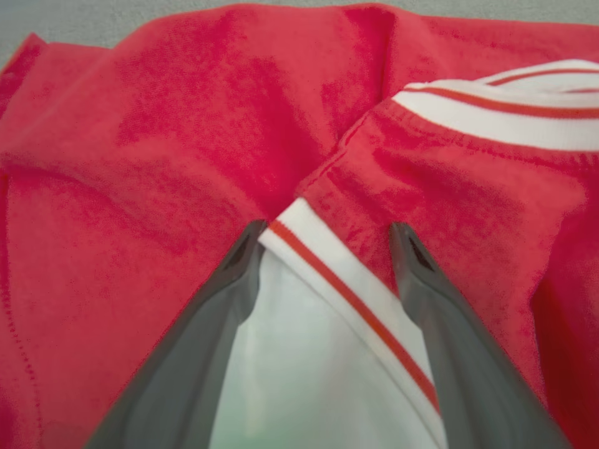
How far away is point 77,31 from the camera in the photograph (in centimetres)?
16.1

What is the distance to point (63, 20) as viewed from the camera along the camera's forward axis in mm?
164

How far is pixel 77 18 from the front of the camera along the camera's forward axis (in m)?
0.166

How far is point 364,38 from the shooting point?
0.133 metres

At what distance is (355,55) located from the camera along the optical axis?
12.8 cm

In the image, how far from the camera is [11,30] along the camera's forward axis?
159 millimetres

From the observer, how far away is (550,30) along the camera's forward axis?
0.447 ft

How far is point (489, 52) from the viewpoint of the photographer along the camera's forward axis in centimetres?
13.6

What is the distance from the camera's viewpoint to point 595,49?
13.3 cm

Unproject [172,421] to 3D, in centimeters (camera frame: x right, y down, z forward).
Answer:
(-2.3, 3.6, 5.6)
